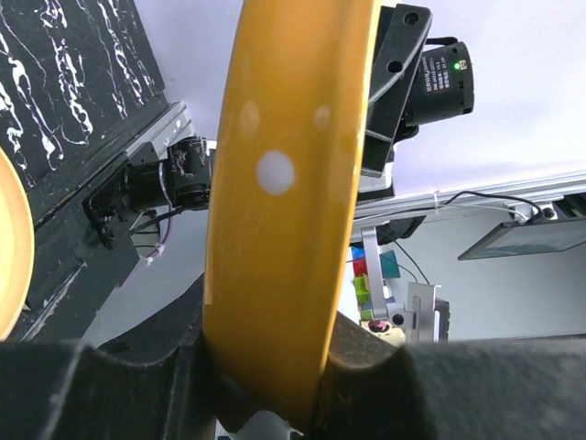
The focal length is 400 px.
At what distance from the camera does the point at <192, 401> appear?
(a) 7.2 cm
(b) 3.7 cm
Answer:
a
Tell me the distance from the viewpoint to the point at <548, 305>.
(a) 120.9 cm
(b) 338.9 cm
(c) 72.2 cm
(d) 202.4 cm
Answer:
b
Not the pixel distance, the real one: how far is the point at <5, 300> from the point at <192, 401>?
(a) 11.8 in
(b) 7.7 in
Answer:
a
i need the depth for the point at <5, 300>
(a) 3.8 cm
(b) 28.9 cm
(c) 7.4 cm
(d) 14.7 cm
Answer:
b
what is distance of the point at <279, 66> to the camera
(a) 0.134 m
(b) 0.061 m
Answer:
b
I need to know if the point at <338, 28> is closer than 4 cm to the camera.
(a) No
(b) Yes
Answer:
a
